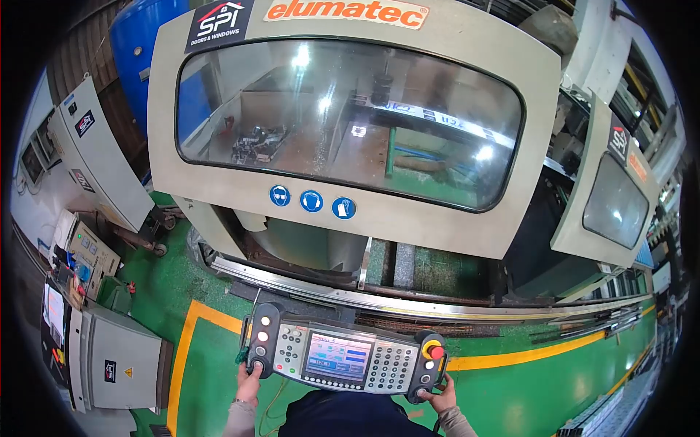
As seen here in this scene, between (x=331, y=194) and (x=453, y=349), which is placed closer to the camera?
(x=331, y=194)

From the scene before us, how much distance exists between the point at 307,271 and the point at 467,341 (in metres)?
1.28

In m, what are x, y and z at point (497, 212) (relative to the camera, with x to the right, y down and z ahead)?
(0.295, -0.016, 0.403)

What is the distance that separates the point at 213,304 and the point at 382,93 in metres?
1.81

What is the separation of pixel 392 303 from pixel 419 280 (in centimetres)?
68.5

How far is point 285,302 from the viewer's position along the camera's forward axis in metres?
1.32

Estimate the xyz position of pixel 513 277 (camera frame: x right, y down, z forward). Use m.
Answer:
(0.911, 0.327, 1.036)

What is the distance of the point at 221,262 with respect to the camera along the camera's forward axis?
3.651ft

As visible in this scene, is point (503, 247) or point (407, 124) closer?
point (503, 247)

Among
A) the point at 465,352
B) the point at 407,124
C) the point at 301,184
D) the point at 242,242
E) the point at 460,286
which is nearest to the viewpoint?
the point at 301,184

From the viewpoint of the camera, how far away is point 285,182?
1.376 feet

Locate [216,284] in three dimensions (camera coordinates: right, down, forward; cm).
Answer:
(-113.0, 52.5, 152.0)

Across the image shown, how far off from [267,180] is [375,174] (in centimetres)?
27.2

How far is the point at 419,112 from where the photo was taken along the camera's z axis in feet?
2.30

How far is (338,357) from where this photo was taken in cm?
52.0

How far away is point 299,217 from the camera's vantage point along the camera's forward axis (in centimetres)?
45.6

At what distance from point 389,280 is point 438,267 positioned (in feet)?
1.63

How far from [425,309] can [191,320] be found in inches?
69.88

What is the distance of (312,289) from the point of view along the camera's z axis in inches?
42.87

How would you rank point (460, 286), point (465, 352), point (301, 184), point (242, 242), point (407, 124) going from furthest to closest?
1. point (460, 286)
2. point (465, 352)
3. point (242, 242)
4. point (407, 124)
5. point (301, 184)

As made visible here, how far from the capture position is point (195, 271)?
1.56 m

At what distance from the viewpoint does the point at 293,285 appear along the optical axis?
3.620 feet

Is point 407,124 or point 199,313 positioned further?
point 199,313
